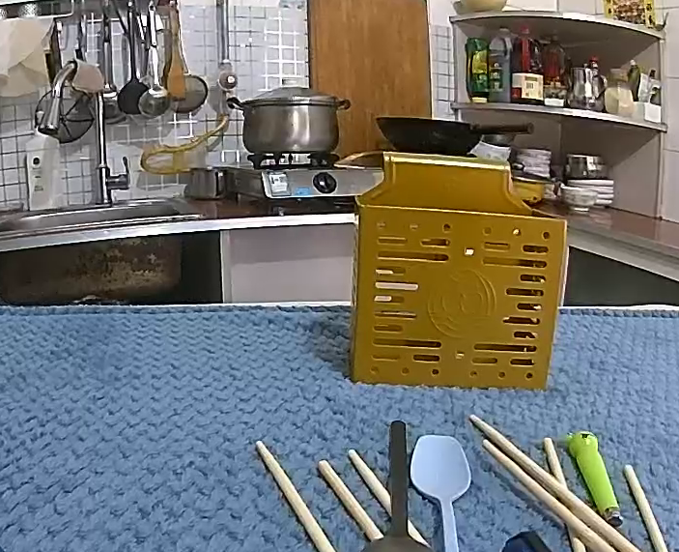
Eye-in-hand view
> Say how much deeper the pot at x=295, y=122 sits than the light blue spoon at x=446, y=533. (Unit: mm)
1183 mm.
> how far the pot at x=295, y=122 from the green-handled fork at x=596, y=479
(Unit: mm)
1255 mm.
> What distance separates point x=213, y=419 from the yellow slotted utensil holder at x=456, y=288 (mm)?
188 mm.
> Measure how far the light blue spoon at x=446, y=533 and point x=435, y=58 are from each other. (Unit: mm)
1964 mm.
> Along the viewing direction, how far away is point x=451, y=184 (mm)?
474 mm.
